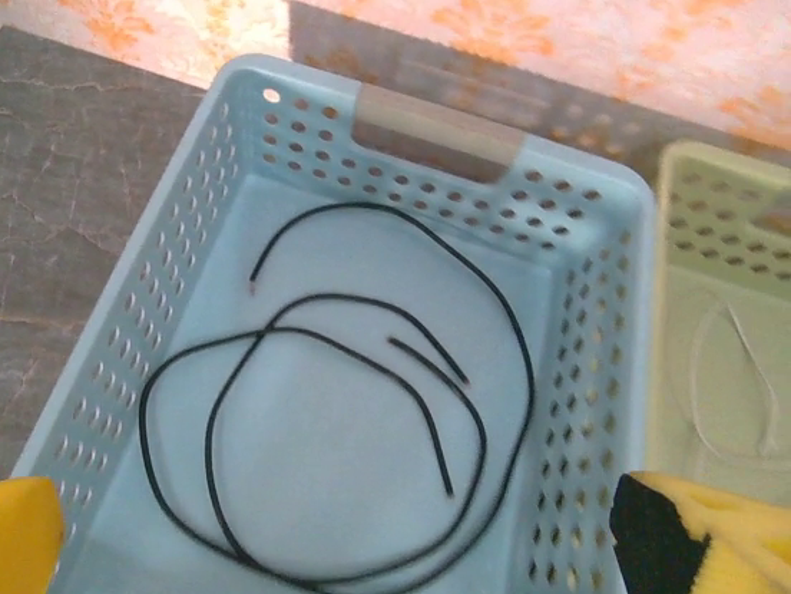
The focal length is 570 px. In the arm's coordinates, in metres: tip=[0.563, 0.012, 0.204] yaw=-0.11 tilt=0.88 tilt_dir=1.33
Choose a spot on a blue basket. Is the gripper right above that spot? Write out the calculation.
Blue basket: at (324, 492)
Going straight down, the gripper lands at: (276, 529)
Offset right in the image: about 0.022 m
Offset up in the image: about 0.017 m
Image right, in the arm's axes = (cos(yaw), sin(yaw)) = (cos(-0.11), sin(-0.11)) = (0.994, -0.110)
Image up, in the arm's axes = (-sin(yaw), cos(yaw)) = (0.110, 0.994)
Move = offset right * image right + offset up * image up = 0.022 * (0.994, -0.110) + 0.017 * (0.110, 0.994) = (0.024, 0.014) m
Target = tip + move = (0.563, 0.012) + (0.024, 0.014) = (0.587, 0.026) m
Length of the move = sqrt(0.024^2 + 0.014^2) = 0.028 m
Lined up (within 0.02 m)? 0.028 >= 0.02, so no
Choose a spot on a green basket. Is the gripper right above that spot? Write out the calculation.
Green basket: at (725, 200)
Going straight down, the gripper lands at: (276, 529)
Offset right in the image: about 0.220 m
Offset up in the image: about 0.152 m
Image right, in the arm's axes = (cos(yaw), sin(yaw)) = (cos(-0.11), sin(-0.11)) = (0.994, -0.110)
Image up, in the arm's axes = (-sin(yaw), cos(yaw)) = (0.110, 0.994)
Move = offset right * image right + offset up * image up = 0.220 * (0.994, -0.110) + 0.152 * (0.110, 0.994) = (0.235, 0.127) m
Target = tip + move = (0.563, 0.012) + (0.235, 0.127) = (0.798, 0.139) m
Length of the move = sqrt(0.235^2 + 0.127^2) = 0.267 m
Lined up (within 0.02 m)? 0.267 >= 0.02, so no
